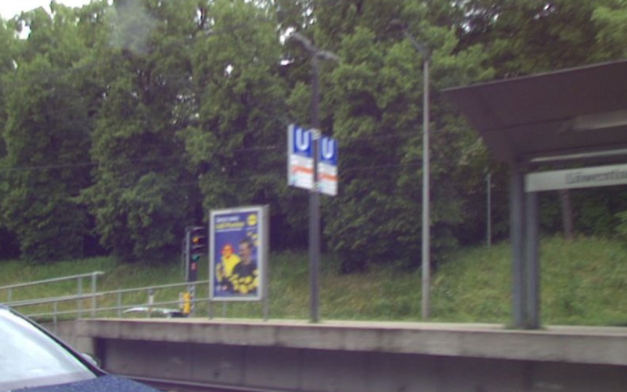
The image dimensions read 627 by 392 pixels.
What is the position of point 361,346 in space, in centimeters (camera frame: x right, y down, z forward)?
(66, 210, 1155)

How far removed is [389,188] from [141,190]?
13354mm

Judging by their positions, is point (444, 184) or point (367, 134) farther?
point (444, 184)

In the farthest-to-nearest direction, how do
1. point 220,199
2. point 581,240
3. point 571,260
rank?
point 581,240 → point 220,199 → point 571,260

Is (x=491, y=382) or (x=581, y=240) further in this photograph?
(x=581, y=240)

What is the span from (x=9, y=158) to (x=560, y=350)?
40853 millimetres

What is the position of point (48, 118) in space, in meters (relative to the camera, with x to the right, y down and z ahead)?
(-15.82, -4.58, 46.22)

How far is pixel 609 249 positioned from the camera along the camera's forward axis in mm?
32637

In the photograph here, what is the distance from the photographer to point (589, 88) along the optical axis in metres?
11.2

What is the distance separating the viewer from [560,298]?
29772 millimetres

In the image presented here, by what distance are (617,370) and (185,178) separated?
3345 cm

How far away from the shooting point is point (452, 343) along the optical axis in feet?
35.5

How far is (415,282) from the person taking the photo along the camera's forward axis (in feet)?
110

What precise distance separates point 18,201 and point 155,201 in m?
10.6

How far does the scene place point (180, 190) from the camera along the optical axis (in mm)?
41649

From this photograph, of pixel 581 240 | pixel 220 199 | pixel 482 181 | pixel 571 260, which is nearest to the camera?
pixel 571 260

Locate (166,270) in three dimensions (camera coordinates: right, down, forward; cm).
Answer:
(-769, 374, 4067)

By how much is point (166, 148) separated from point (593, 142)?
3232 centimetres

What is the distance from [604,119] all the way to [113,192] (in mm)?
33217

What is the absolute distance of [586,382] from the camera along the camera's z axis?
10.6 metres

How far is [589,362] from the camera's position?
9928 mm

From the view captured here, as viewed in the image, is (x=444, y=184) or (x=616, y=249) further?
(x=444, y=184)

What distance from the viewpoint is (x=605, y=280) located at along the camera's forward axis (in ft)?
98.9
